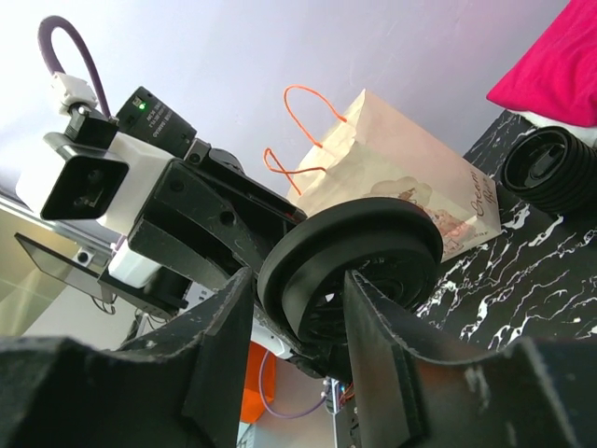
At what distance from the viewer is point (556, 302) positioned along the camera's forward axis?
41.0 cm

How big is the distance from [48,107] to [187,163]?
72.1cm

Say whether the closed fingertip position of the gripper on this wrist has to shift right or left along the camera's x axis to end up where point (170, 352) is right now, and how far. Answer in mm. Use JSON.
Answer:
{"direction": "left", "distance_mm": 23}

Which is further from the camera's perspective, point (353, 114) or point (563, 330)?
point (353, 114)

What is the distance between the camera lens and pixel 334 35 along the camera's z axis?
0.671 m

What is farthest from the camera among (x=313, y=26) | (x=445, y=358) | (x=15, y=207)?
(x=15, y=207)

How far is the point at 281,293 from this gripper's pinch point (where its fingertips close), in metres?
0.015

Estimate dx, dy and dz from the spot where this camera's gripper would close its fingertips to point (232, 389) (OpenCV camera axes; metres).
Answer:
(-0.019, 0.028, -0.042)

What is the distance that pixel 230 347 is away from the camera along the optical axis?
0.339 ft

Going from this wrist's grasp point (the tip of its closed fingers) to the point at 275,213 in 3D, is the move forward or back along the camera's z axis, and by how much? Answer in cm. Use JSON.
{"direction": "forward", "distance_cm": 8.1}

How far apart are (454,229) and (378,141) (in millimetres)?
184

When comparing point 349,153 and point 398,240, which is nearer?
point 398,240

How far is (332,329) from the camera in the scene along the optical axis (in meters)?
0.170

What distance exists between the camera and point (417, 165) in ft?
1.628

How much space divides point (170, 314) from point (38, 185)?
393 mm

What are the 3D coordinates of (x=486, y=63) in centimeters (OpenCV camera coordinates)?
(35.1, -31.2, 68.9)

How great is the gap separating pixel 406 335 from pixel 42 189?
19.0 centimetres

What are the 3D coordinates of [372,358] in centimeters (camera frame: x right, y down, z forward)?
(1.8, 3.3, 9.2)

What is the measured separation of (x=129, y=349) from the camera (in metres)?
0.069

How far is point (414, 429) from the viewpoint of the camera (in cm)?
6.4

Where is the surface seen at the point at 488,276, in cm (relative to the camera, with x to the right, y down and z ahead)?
(26.4, 6.9, 51.5)

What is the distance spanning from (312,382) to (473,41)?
75.2 centimetres

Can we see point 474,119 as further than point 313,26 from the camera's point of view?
Yes

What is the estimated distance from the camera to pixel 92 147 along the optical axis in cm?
19.4

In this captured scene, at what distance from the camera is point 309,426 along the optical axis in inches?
28.38

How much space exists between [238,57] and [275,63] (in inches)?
2.82

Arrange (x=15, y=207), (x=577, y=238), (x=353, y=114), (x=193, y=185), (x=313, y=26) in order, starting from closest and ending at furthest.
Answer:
(x=193, y=185), (x=577, y=238), (x=353, y=114), (x=313, y=26), (x=15, y=207)
